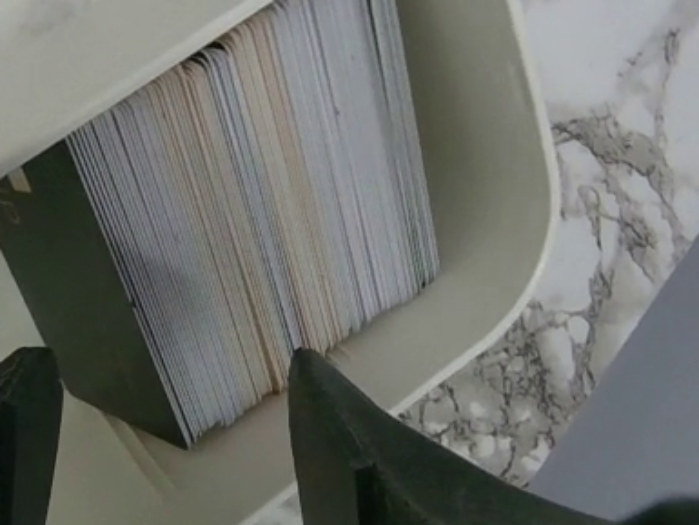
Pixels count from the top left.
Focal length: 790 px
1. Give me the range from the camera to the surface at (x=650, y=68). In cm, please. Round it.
33 cm.
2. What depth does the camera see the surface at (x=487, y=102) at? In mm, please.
195 mm.
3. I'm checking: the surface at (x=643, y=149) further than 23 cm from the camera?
Yes.
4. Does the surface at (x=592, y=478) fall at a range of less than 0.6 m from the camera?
Yes.
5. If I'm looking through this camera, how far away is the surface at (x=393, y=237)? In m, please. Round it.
0.20 m.
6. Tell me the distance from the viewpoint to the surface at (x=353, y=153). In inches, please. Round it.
7 in.
